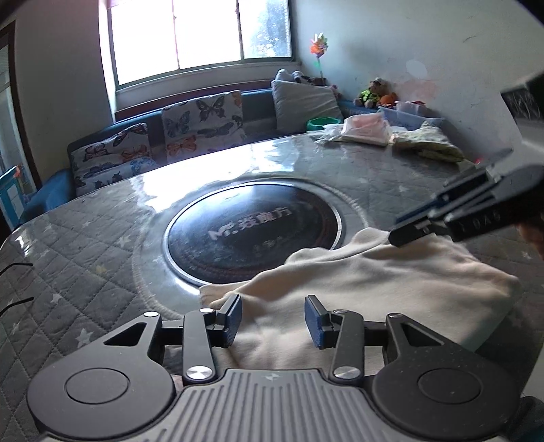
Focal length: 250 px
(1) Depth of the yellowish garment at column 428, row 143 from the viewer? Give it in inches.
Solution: The camera is 19.5 in from the yellowish garment at column 428, row 143.
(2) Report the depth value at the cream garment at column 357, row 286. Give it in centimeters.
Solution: Roughly 20.5 cm from the viewpoint.
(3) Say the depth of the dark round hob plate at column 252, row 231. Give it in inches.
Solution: It's roughly 12.6 in from the lens.
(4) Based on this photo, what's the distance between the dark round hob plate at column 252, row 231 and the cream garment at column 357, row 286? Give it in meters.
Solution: Close to 0.160 m.
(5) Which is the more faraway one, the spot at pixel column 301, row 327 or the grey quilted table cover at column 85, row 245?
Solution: Looks like the grey quilted table cover at column 85, row 245.
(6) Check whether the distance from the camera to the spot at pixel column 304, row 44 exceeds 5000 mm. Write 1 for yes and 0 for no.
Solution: 0
